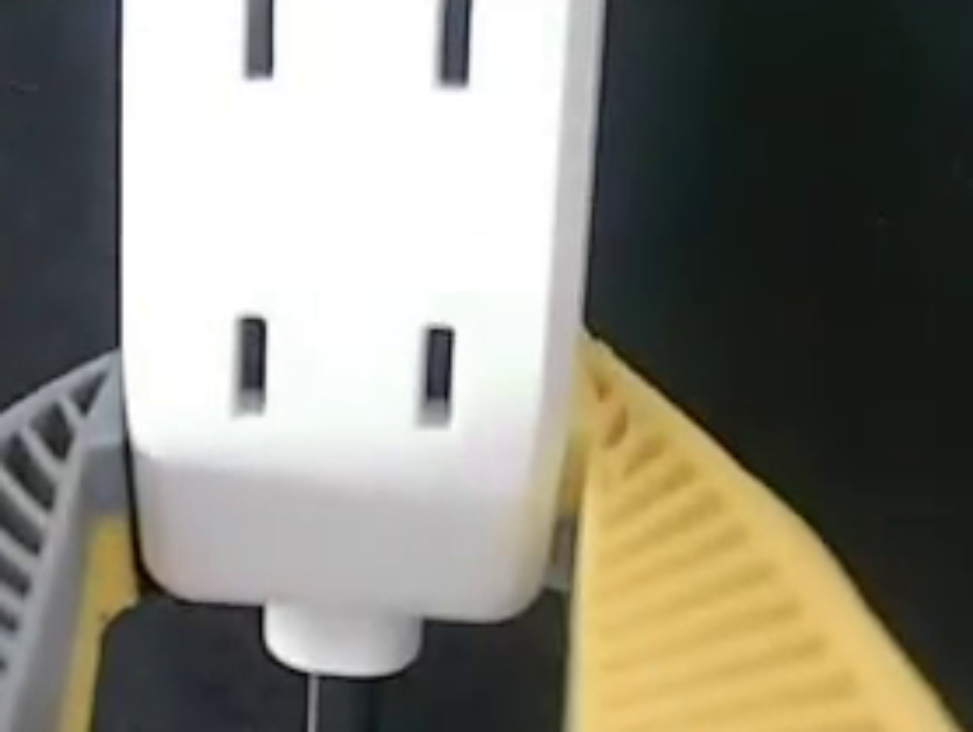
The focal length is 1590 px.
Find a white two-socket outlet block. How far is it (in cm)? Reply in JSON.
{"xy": [362, 47], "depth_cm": 10.8}
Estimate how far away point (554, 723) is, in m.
0.15
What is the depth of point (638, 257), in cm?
15.6
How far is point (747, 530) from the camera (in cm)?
10.5
